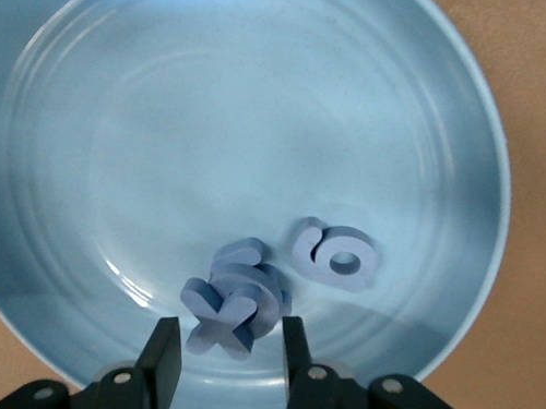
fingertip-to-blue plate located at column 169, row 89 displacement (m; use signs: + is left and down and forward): (+0.021, -0.094, +0.000)
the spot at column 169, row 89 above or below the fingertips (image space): above
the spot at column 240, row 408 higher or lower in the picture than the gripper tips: lower
